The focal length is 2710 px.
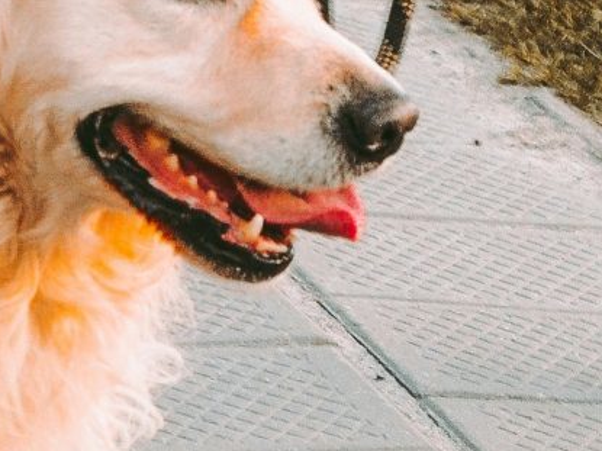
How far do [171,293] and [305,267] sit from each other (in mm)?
1609

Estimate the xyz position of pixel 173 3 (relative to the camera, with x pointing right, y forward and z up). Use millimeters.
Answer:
(-113, 2405, 197)

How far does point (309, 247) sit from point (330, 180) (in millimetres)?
2039

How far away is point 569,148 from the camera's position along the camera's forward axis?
511cm

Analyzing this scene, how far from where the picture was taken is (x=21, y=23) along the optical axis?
2415 millimetres

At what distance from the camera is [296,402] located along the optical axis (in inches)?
155

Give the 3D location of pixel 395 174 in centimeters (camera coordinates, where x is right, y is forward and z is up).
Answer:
(17, 489, 9)

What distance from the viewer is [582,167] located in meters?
5.03

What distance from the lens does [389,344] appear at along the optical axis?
13.7ft

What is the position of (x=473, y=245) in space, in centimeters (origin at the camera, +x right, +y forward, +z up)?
(29, 462, -3)

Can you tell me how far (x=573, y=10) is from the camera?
575cm

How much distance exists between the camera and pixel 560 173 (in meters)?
4.99

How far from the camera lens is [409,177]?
4.88 meters

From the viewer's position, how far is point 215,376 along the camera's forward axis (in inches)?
157
